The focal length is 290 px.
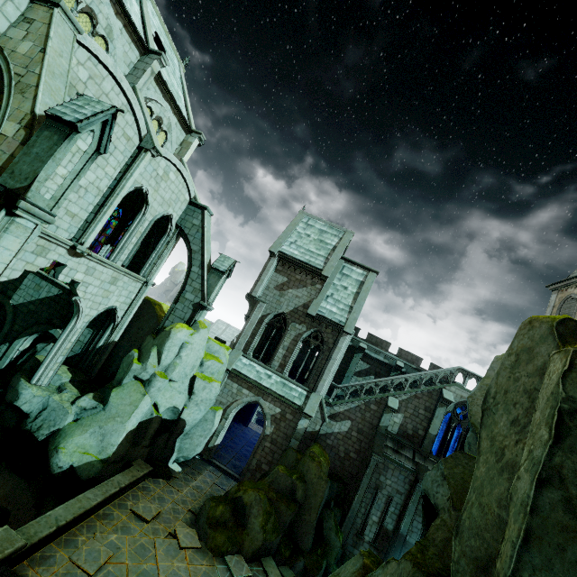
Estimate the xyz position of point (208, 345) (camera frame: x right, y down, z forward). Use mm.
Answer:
(-5337, 3829, 19297)

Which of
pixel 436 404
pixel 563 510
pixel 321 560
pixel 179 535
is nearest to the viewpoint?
pixel 563 510

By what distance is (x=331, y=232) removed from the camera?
85.9 ft

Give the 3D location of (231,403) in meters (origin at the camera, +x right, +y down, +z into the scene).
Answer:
(-4.19, 8.41, 21.11)

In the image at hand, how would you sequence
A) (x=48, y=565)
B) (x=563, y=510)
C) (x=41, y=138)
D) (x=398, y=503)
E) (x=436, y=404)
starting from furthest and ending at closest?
(x=436, y=404)
(x=398, y=503)
(x=48, y=565)
(x=41, y=138)
(x=563, y=510)

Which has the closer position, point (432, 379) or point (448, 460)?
point (448, 460)

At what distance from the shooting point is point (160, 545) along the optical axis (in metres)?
11.8

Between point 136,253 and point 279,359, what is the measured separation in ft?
42.0

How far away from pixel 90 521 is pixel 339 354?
16.1 meters

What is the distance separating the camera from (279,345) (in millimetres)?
22453

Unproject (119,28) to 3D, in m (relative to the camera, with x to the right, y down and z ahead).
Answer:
(-8.65, -13.31, 14.76)

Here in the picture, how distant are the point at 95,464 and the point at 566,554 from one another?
16794mm

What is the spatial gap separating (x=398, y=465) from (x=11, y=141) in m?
24.4

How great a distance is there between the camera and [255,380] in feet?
69.3

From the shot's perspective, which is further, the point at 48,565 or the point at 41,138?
the point at 48,565

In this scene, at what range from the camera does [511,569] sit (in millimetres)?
3314

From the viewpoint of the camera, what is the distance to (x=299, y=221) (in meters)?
26.5

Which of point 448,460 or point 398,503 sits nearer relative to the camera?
point 448,460

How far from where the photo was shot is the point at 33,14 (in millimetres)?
8867

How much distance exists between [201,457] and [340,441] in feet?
32.6

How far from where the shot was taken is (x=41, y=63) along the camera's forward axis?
8273 millimetres

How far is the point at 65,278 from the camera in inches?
549

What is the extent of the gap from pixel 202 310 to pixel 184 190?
8.17 metres
